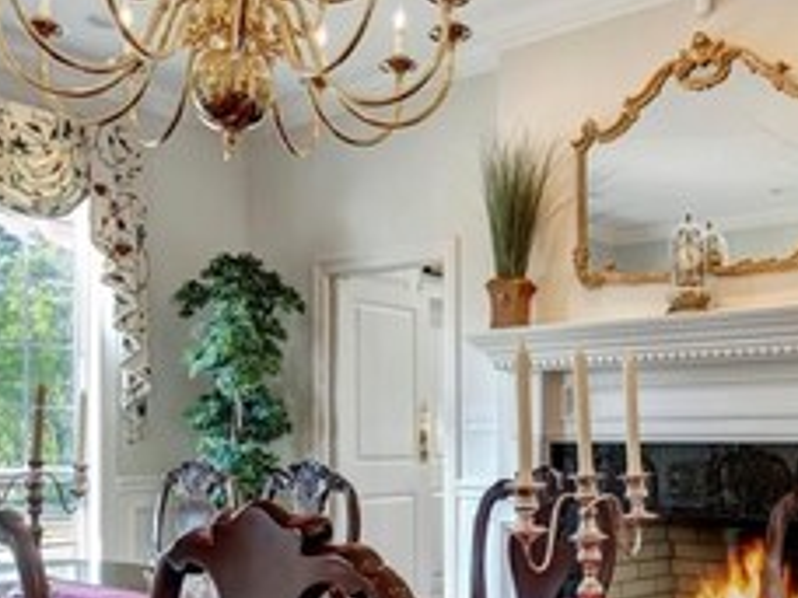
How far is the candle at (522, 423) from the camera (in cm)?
158.3
